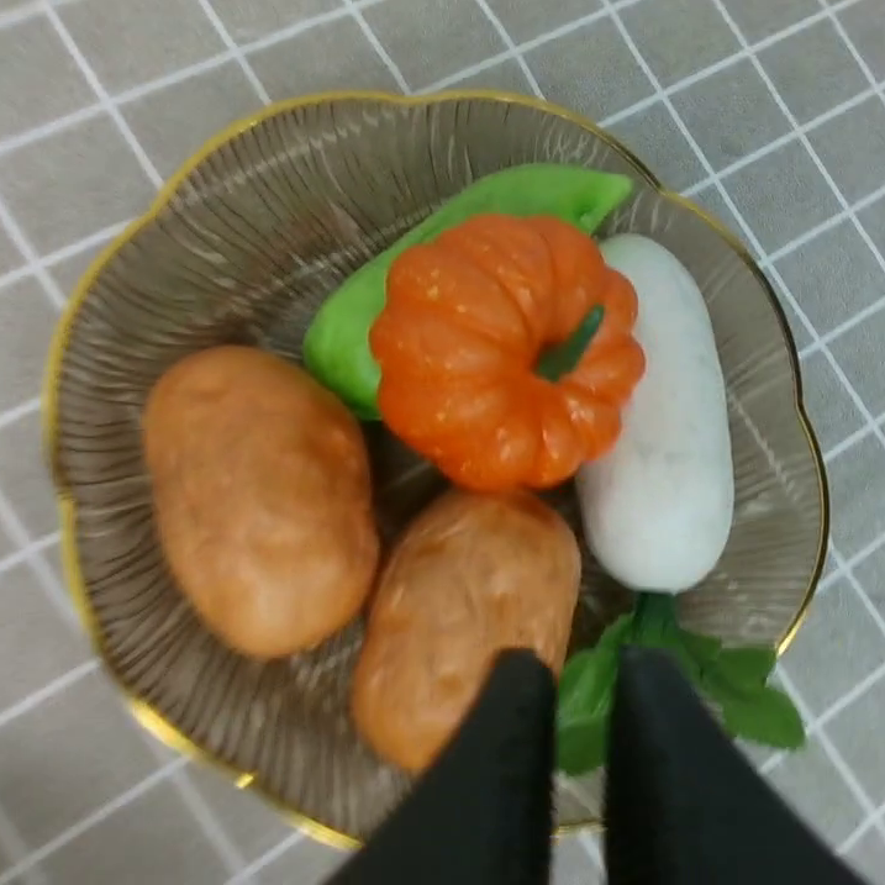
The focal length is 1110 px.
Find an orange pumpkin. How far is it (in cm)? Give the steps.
Pixel: (501, 405)
Edge pixels: (489, 215), (524, 487)
Apparent size = √((524 - 489)² + (487 - 215)²) = 274 px
Physical size ≈ 7.4 cm
Depth = focal length × physical size / apparent size = 1110 × 7.4 / 274 = 30.0 cm
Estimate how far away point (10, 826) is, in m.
0.307
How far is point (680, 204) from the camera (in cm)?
38.6
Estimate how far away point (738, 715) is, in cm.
34.6
